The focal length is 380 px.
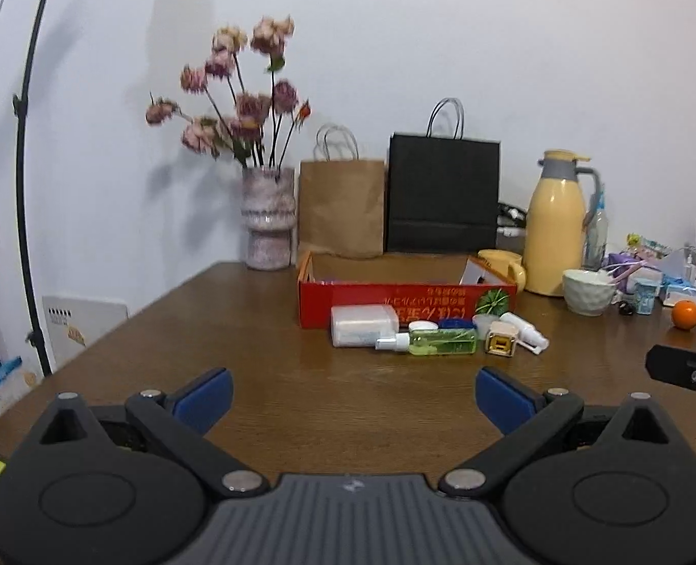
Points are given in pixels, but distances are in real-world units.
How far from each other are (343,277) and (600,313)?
20.10 inches

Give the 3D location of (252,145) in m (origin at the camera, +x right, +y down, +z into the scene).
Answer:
(-0.211, -0.303, 0.788)

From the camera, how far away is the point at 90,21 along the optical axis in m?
0.804

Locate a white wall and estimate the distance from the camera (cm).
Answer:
[511, 38], 80.1 cm

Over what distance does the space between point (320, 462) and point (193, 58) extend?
1.029m

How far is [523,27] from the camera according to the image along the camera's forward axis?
78.8 centimetres

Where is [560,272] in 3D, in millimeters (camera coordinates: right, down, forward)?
(441, -19, 706)

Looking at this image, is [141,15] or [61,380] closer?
[61,380]

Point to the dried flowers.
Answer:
(235, 99)

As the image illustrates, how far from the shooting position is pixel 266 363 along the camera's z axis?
1.430ft

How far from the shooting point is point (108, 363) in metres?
0.397

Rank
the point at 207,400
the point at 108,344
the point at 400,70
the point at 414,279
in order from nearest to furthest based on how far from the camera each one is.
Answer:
the point at 207,400 < the point at 108,344 < the point at 414,279 < the point at 400,70

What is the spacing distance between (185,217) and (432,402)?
0.856 meters

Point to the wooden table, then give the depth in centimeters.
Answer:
[266,359], 44.3 centimeters

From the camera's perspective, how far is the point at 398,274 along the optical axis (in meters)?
0.756

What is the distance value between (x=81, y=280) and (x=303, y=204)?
797mm

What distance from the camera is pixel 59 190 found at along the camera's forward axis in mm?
955

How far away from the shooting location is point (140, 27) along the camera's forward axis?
0.821m

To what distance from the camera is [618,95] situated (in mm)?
812

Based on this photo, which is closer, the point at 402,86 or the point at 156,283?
the point at 402,86
